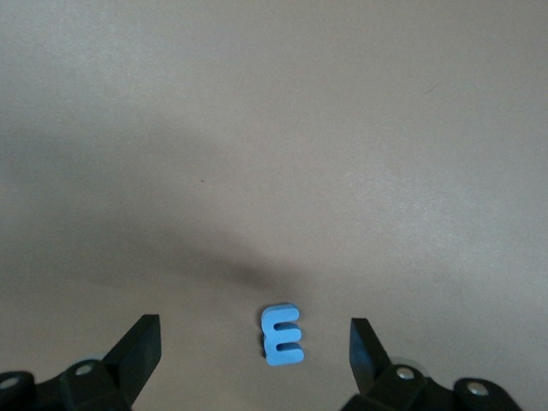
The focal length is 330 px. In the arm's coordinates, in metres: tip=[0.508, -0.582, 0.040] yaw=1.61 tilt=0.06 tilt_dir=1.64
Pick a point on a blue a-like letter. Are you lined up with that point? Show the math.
Blue a-like letter: pixel (282, 334)
Where the gripper would land: (255, 300)
Offset right in the image ≈ 0.016 m
Offset up in the image ≈ -0.020 m
Image right, in the arm's axes = (cos(yaw), sin(yaw)) = (cos(1.61), sin(1.61)) = (-0.039, 0.999)
Image up, in the arm's axes = (-sin(yaw), cos(yaw)) = (-0.999, -0.039)
Move = offset right × image right + offset up × image up = 0.016 × (-0.039, 0.999) + (-0.020) × (-0.999, -0.039) = (0.019, 0.017) m
New position = tip + move = (0.508, -0.582) + (0.019, 0.017) = (0.527, -0.565) m
Length of the move = √(0.019² + 0.017²) = 0.025 m
Lined up (within 0.02 m)? 0.025 ≥ 0.02, so no
